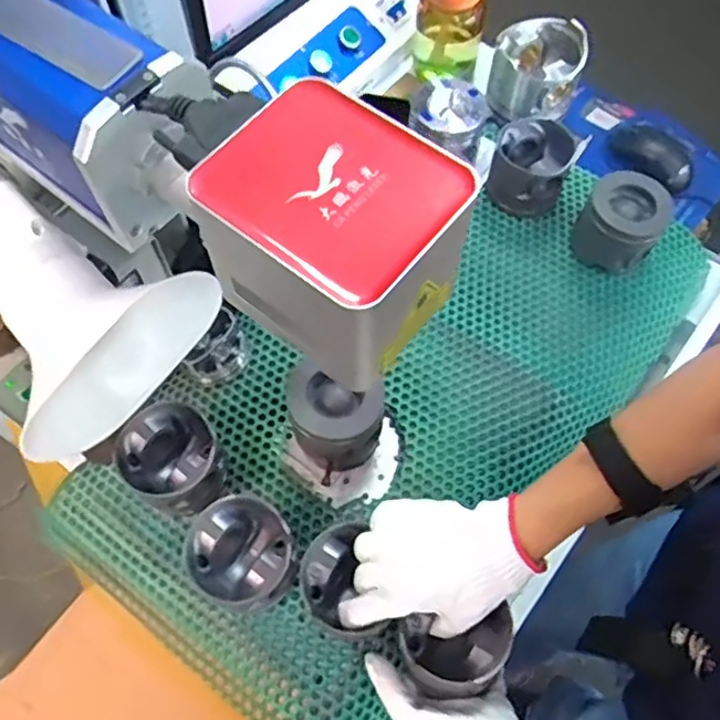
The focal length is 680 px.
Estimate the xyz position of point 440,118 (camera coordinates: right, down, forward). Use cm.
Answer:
(9.8, -29.1, 81.9)

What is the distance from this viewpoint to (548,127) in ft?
2.640

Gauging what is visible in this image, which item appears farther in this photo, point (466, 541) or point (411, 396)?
point (411, 396)

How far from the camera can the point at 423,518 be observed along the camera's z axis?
0.549 m

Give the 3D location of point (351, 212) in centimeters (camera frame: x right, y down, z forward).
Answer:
(-0.4, -7.1, 32.7)

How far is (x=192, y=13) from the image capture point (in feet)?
1.874

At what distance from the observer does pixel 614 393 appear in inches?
29.96

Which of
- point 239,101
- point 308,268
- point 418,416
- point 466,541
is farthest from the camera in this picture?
point 418,416

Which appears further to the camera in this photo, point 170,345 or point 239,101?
point 170,345

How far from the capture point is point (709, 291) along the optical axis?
2.866 ft

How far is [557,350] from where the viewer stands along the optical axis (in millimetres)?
747

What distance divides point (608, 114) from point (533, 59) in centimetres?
13.0

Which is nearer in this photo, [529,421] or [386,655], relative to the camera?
[386,655]

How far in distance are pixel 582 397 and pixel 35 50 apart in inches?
23.41

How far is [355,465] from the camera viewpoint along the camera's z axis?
0.698 m

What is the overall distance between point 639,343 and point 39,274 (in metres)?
0.639

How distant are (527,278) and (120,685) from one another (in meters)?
1.069

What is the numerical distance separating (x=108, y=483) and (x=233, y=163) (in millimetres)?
444

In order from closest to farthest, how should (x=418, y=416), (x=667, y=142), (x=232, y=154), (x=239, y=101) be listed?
(x=232, y=154)
(x=239, y=101)
(x=418, y=416)
(x=667, y=142)

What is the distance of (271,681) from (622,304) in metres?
0.550

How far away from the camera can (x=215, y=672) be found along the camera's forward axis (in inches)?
24.31

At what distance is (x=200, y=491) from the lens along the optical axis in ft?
2.044

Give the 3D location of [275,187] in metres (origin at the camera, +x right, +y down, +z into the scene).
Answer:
(-0.041, -0.085, 0.334)
